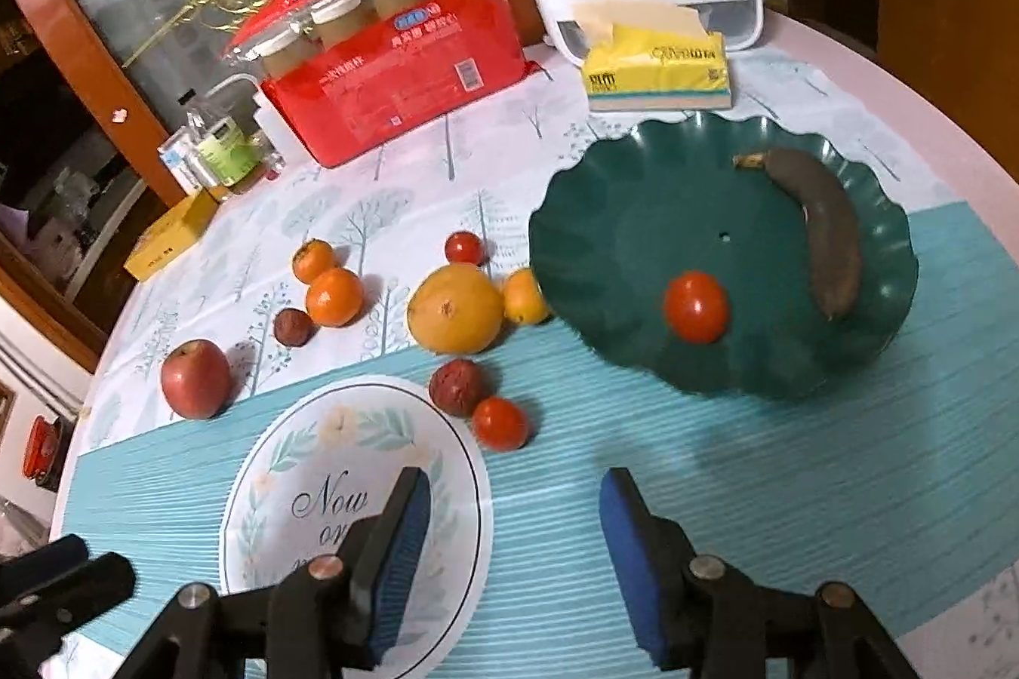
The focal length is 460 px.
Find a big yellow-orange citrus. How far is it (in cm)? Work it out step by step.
Position in the image: (455, 308)
Edges: (422, 348), (491, 280)
Size in the image = √((491 − 422)² + (348 − 280)²) = 97 px
True size ≈ 5.4 cm
Depth = focal length × true size ÷ size in the image = 460 × 5.4 ÷ 97 = 25.6 cm
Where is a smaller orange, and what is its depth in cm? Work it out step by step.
Position in the image: (524, 296)
Edges: (510, 274), (534, 325)
Size in the image = √((534 − 510)² + (325 − 274)²) = 56 px
True size ≈ 3.2 cm
Depth = focal length × true size ÷ size in the image = 460 × 3.2 ÷ 56 = 26.3 cm
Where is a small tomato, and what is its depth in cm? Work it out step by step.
Position in the image: (502, 424)
Edges: (478, 404), (521, 447)
Size in the image = √((521 − 478)² + (447 − 404)²) = 61 px
True size ≈ 2.9 cm
Depth = focal length × true size ÷ size in the image = 460 × 2.9 ÷ 61 = 21.9 cm
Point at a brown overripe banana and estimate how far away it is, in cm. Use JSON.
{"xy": [819, 224], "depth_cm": 21.1}
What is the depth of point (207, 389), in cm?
30.5
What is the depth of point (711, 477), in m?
0.193
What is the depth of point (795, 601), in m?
0.063
